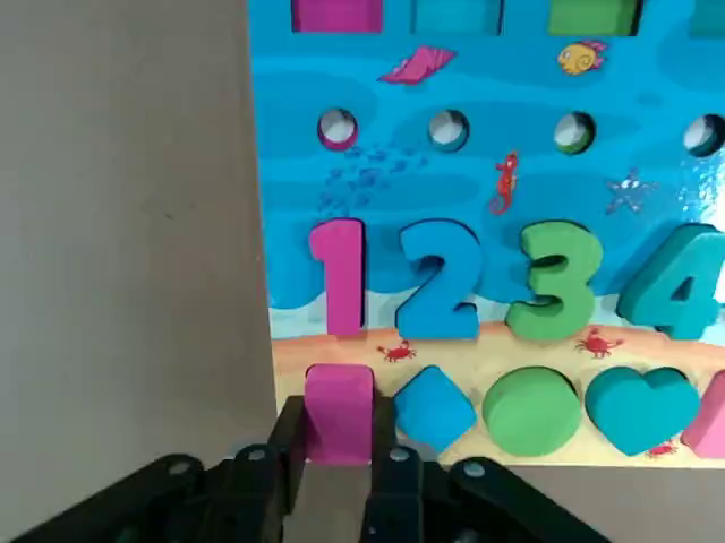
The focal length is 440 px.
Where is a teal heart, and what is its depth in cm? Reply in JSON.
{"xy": [640, 407], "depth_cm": 14.7}
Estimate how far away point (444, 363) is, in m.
0.148
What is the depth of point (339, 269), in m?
0.134
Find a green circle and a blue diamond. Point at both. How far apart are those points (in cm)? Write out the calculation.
Green circle: at (534, 405), depth ≈ 14.8 cm
Blue diamond: at (436, 407), depth ≈ 14.8 cm
Gap across the image ≈ 3.3 cm
Depth gap = 14.8 − 14.8 = 0.0 cm
Total distance = √(gap across the image² + depth gap²) = √(3.3² + 0.0²) = 3.3 cm
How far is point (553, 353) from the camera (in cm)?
14.7
